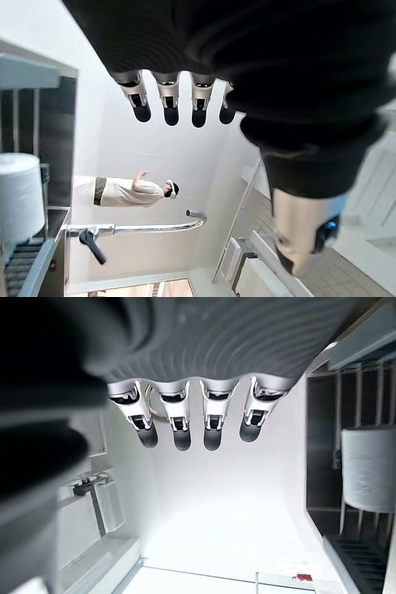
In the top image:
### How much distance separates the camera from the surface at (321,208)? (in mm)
roughly 66 millimetres

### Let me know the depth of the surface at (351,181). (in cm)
roughly 6.2 centimetres

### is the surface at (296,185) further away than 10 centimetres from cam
nope

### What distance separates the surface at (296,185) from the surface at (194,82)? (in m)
roughly 0.110 metres

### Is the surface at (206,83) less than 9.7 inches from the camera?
yep

